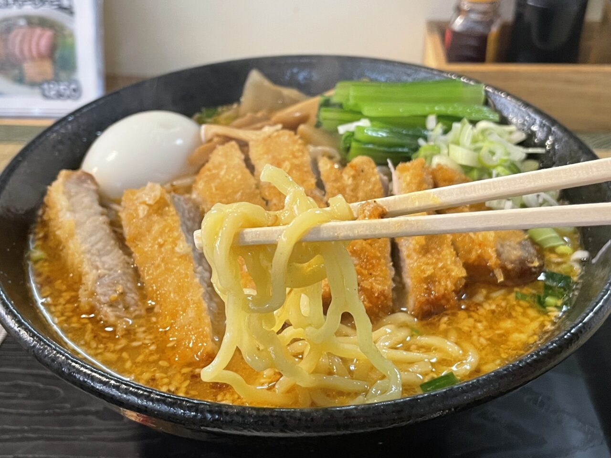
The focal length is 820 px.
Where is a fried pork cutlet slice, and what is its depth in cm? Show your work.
Location: (172, 267)
Edge pixels: (146, 185), (205, 362)
Span in pixels = sqrt((205 - 146)^2 + (362 - 185)^2) = 187 px
Real span ≈ 7.1 cm
Distance = focal length * real span / span in pixels = 820 * 7.1 / 187 = 31.1 cm
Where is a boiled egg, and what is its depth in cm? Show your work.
Location: (142, 150)
Edge pixels: (85, 170), (198, 130)
Span in pixels = sqrt((198 - 85)^2 + (170 - 130)^2) = 120 px
Real span ≈ 5.4 cm
Distance = focal length * real span / span in pixels = 820 * 5.4 / 120 = 36.9 cm
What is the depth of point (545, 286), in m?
0.311
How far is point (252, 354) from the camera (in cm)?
25.2
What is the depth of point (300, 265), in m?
0.249
